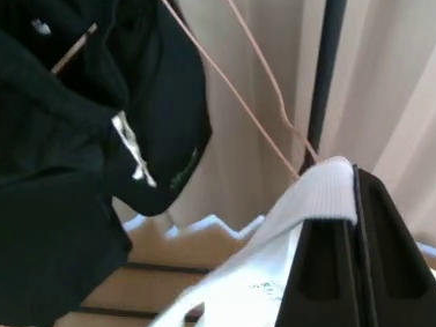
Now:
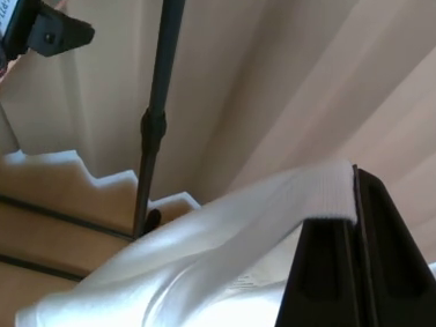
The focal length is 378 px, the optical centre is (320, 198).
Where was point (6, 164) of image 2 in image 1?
[166, 240]
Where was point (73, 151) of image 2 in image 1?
[213, 215]
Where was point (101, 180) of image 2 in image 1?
[241, 232]
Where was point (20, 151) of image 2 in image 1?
[174, 227]
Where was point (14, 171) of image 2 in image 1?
[175, 244]
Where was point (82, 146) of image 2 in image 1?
[221, 208]
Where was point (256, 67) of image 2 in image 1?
[361, 97]
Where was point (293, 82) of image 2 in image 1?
[401, 99]
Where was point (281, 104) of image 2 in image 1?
[393, 122]
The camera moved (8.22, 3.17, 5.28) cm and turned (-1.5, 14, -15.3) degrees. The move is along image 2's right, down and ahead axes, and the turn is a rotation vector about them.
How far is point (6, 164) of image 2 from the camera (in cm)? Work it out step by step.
Match in image 1: (166, 240)
Lens distortion: too large to triangulate
Estimated depth ≈ 115.2 cm
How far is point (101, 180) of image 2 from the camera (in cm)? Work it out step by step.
Match in image 1: (241, 232)
Lens distortion: small
Corrected for the turn = (241, 232) rotated by (1.5, -14, 15.3) degrees = (133, 188)
Shift in x = 133 - 101 = 32 px
Pixels from centre = 133 - 320 = -187 px
Depth = (focal length × move right - pixels from centre × move ahead) / shift = (378 × 8.22 - (-187) × 5.28) / 32 = (3107.16 - (-987.36)) / 32 = 4094.52 / 32 = 128.0 cm
